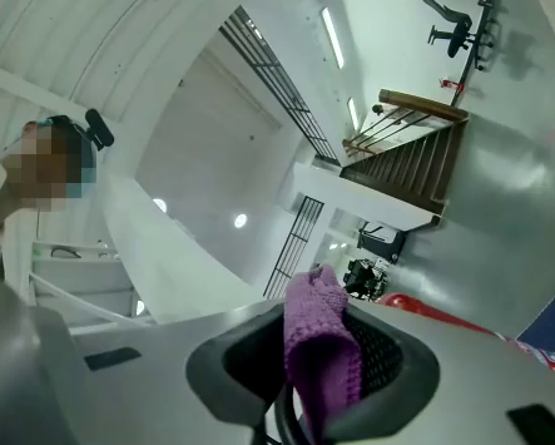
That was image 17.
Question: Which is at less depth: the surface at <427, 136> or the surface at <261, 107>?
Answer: the surface at <427, 136>

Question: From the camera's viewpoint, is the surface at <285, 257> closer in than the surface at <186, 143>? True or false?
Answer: false

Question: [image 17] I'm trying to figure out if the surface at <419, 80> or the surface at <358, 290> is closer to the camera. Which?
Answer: the surface at <419, 80>

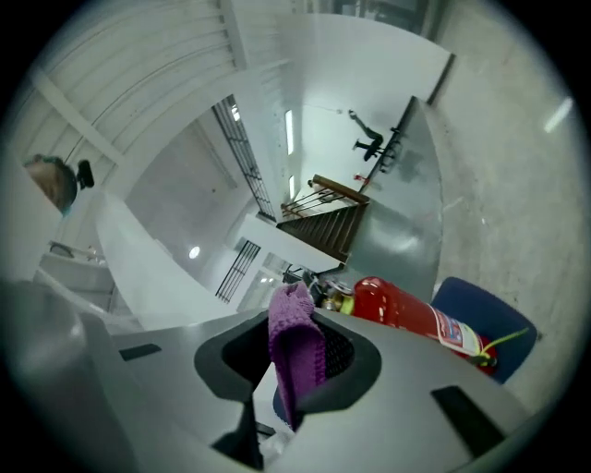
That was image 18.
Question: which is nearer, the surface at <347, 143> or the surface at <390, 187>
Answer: the surface at <390, 187>

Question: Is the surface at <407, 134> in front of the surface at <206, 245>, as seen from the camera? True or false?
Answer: true

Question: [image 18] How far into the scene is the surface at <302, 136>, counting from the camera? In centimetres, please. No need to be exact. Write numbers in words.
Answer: three hundred nine centimetres

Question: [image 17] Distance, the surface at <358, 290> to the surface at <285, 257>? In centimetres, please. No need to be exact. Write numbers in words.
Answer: three hundred fifteen centimetres

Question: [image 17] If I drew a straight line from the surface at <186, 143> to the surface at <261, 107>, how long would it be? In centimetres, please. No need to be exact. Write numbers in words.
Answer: two hundred ninety-two centimetres

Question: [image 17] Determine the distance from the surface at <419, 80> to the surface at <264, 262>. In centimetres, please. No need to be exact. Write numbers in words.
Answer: seven hundred twelve centimetres

